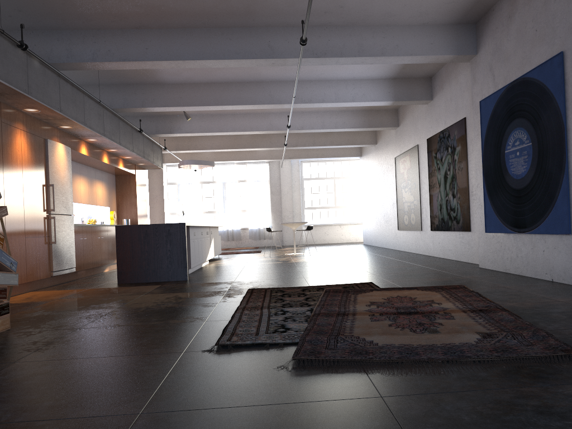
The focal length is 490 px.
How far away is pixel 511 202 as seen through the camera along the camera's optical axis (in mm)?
7038

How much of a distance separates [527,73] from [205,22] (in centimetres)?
466

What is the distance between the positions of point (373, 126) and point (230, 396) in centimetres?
1213

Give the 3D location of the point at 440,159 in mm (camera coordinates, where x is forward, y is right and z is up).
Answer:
(10556, 2845, 1405)

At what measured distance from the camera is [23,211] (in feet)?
24.1

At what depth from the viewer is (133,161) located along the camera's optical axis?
42.8ft

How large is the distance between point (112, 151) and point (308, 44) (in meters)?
5.72

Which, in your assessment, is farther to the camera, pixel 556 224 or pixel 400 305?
pixel 556 224

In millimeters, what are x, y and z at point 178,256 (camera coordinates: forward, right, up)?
(8212, -2134, -511)

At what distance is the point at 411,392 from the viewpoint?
2338mm

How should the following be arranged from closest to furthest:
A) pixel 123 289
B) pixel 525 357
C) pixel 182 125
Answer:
pixel 525 357 → pixel 123 289 → pixel 182 125

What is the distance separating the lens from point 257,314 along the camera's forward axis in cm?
452

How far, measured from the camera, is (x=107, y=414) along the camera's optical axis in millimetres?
2228

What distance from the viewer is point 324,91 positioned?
10743mm

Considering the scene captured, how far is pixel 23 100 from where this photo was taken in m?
6.81

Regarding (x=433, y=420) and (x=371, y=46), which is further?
(x=371, y=46)

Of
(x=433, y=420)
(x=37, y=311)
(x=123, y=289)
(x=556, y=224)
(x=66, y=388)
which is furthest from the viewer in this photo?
(x=123, y=289)

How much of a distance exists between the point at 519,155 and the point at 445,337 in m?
4.38

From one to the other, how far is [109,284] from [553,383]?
730 centimetres

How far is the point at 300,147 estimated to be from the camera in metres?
16.7

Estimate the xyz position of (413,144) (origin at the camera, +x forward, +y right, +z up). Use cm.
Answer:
(1247, 269, 204)

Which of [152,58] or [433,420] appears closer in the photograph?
[433,420]

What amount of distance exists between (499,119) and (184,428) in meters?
6.69
